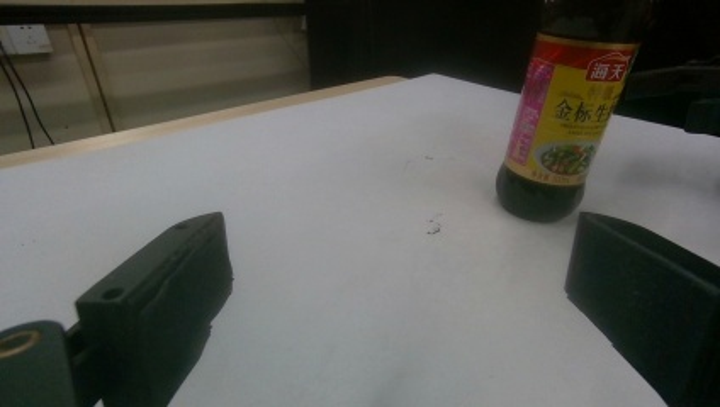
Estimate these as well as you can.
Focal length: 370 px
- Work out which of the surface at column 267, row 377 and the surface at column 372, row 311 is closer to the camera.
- the surface at column 267, row 377
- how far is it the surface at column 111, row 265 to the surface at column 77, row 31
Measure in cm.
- 132.3 centimeters
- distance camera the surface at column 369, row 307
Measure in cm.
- 20.8 centimeters
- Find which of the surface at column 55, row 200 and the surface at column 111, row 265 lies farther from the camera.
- the surface at column 55, row 200
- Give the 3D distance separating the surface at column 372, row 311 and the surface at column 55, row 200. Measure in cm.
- 26.9 centimeters
